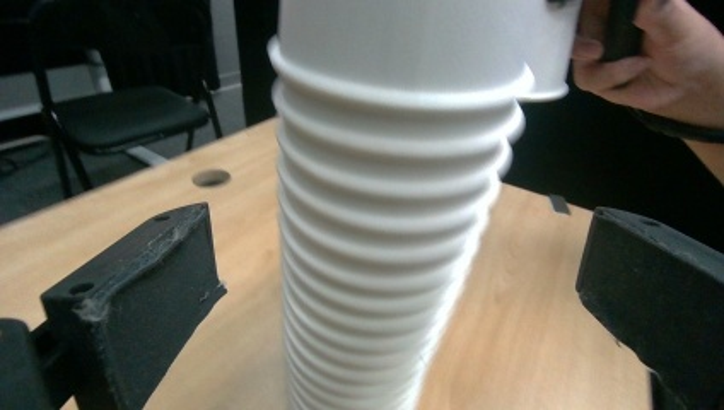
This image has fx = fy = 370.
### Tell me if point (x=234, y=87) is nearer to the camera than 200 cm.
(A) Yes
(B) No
B

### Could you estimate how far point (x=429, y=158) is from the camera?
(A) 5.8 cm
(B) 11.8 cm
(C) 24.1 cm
B

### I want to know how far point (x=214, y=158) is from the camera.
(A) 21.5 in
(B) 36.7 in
A

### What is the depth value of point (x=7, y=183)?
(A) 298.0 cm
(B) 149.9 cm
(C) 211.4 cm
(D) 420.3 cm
B

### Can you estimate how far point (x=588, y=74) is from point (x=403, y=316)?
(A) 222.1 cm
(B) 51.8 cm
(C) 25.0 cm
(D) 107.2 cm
C

